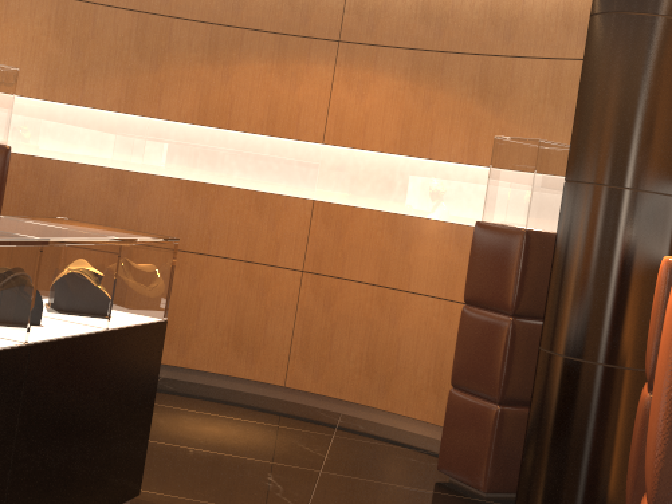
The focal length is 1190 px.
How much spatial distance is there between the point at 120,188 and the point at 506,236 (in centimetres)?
317

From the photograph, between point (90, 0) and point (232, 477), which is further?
point (90, 0)

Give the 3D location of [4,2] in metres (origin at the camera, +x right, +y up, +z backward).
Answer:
(-2.32, 1.75, -8.18)

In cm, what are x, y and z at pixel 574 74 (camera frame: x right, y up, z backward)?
(151, 112, -747)

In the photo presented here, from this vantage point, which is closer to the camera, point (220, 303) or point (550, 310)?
point (550, 310)

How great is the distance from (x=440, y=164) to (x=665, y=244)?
2.62 meters

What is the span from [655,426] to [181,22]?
670 centimetres

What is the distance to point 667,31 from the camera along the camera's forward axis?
5583mm

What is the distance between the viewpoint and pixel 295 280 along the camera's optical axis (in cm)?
851

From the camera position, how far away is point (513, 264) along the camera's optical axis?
659 cm

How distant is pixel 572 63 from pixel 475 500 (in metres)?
2.79

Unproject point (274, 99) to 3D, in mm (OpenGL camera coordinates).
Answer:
(-446, 1098, -8520)

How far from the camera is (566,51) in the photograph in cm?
753

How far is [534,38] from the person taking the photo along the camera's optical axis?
771 centimetres

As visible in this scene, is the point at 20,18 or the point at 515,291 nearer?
the point at 515,291

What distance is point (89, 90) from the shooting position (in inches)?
333

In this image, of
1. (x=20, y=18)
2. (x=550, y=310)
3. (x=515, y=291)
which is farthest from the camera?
(x=20, y=18)

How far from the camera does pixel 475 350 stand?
6.78m

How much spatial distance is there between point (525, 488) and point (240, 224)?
3.39 meters

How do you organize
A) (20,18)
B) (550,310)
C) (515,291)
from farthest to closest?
1. (20,18)
2. (515,291)
3. (550,310)

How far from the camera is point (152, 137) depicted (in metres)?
8.56

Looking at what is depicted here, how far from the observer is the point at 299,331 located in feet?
27.9

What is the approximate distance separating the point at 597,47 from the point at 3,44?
438 cm
